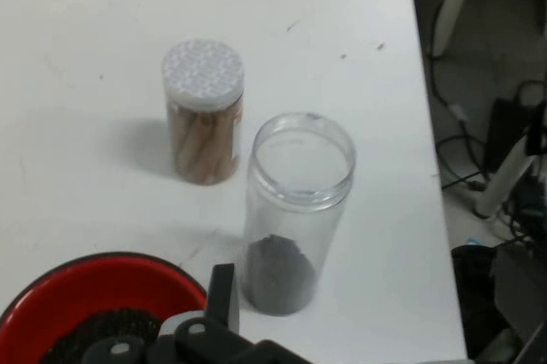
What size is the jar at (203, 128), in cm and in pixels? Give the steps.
Real span ≈ 12.8 cm
Opposite edges: (203, 40), (203, 183)
Span in the image = 183 - 40 = 143 px
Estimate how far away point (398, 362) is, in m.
0.46
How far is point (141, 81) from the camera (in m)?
0.60
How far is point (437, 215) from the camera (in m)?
0.54
